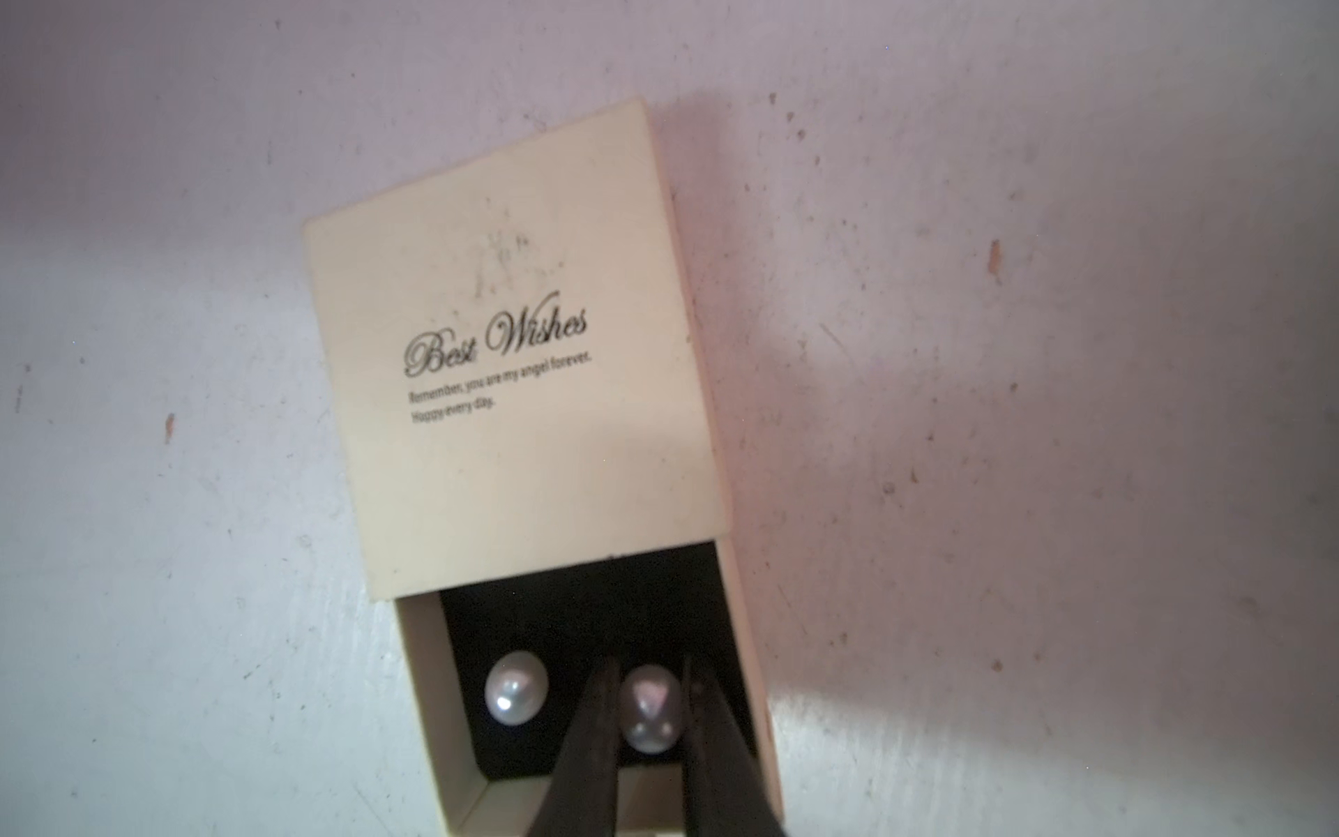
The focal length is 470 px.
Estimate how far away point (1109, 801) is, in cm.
10.8
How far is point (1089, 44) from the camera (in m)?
0.11
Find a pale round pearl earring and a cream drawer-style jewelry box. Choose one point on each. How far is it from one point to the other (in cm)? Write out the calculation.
Pale round pearl earring: pixel (518, 678), depth: about 10.6 cm
Cream drawer-style jewelry box: pixel (523, 405), depth: about 9.9 cm
Difference across the image: about 5.7 cm
Depth difference = 10.6 - 9.9 = 0.7 cm
Total distance = sqrt(difference across the image^2 + depth difference^2) = sqrt(5.7^2 + 0.7^2) = 5.7 cm
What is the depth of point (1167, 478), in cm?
10.5
